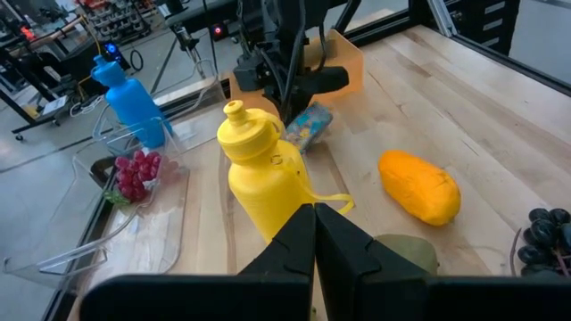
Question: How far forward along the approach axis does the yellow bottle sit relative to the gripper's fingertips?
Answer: approx. 0.129m

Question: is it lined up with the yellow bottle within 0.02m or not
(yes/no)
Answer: no

